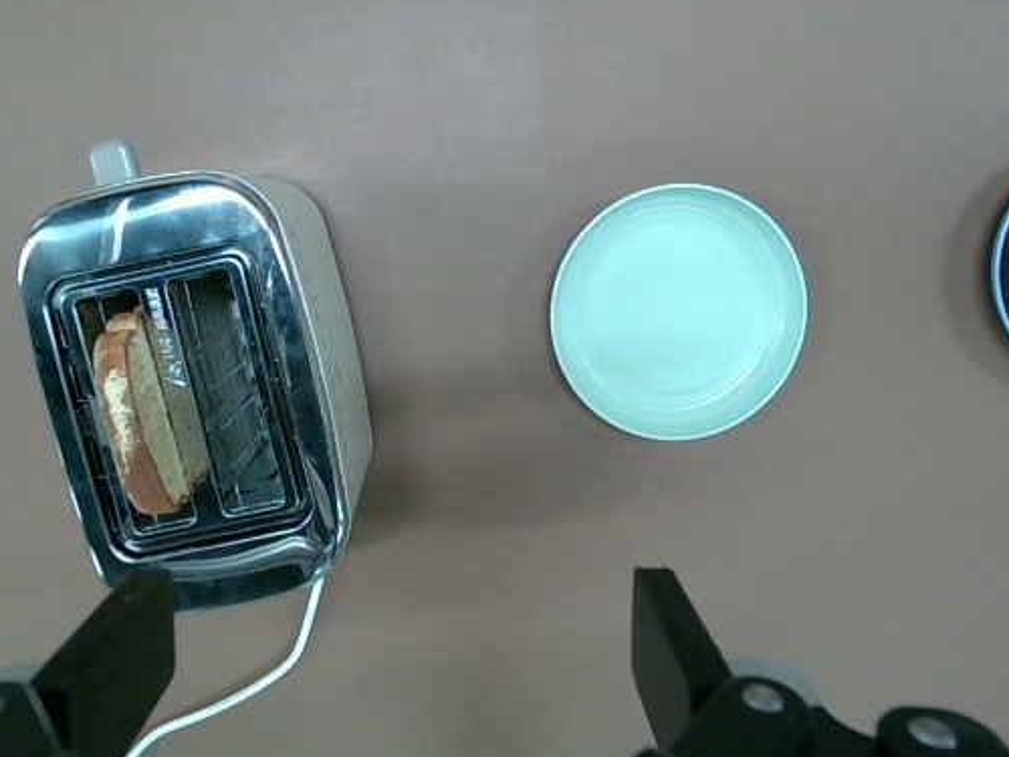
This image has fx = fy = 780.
Operator: Moving the pale green plate at pixel (x=679, y=299) toward the toaster: is that a move to the left or to the right in this view?
Robot: left
Operator: Would the pale green plate at pixel (x=679, y=299) turn out narrow enough for fingers spreading to 40 cm?
Robot: yes
